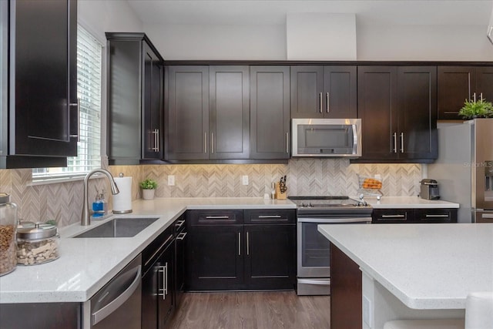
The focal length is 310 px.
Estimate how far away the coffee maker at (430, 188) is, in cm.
346.1
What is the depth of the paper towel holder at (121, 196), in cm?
257.2
